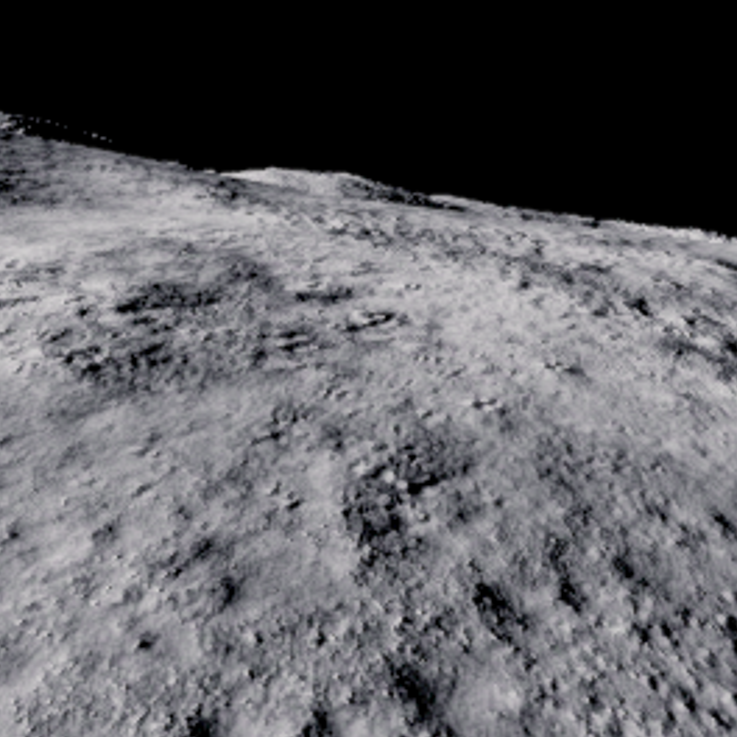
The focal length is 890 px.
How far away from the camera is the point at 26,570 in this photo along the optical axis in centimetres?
1070

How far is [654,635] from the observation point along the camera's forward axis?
36.8 feet

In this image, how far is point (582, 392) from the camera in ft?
67.1

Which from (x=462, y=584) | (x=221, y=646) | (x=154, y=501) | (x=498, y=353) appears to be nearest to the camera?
(x=221, y=646)

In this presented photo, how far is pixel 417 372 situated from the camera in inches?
799

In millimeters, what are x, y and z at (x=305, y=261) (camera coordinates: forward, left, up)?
(35892, 2555, 4493)

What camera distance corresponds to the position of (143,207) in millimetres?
53290

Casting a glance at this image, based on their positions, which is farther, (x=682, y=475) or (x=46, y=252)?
(x=46, y=252)

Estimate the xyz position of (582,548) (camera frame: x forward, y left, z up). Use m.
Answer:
(13.02, -2.91, -2.33)

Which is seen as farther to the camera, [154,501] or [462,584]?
[154,501]

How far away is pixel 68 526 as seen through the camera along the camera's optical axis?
11758 millimetres

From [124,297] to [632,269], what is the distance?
1139 inches

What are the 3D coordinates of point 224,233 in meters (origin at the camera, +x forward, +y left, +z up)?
(44.46, 7.27, 6.98)

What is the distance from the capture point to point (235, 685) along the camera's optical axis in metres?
9.38

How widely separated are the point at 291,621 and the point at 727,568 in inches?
247

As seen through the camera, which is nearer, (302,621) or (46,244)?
(302,621)

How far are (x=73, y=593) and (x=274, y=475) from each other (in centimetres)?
412

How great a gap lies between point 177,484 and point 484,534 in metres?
4.37

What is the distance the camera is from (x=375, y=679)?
384 inches

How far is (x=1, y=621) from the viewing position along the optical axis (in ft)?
32.1

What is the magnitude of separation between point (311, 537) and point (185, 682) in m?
3.28

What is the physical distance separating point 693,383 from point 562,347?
11.7 feet

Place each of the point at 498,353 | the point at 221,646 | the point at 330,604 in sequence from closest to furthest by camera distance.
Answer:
the point at 221,646
the point at 330,604
the point at 498,353
